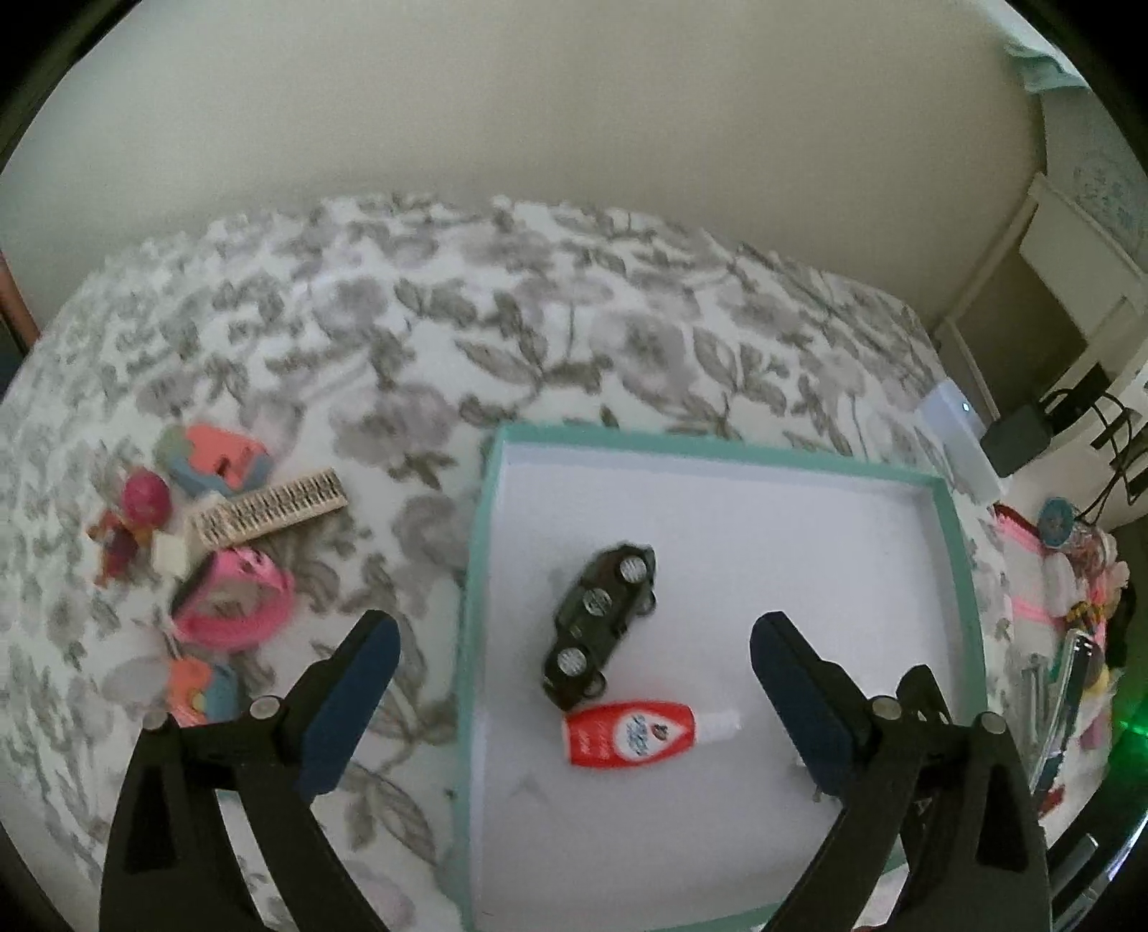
Operator: Find which of the flowered bed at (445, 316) and the black toy car lies farther from the camera.
[A] the black toy car [B] the flowered bed
Robot: B
Operator: Determine the physical width of the black toy car.
[A] 5 cm [B] 8 cm [C] 3 cm
Robot: C
Operator: In this picture, how far from the camera is the tray?
[A] 17 cm [B] 31 cm
Robot: A
Operator: Estimate the camera's range to the small red bottle.
[A] 25 cm [B] 15 cm
Robot: B
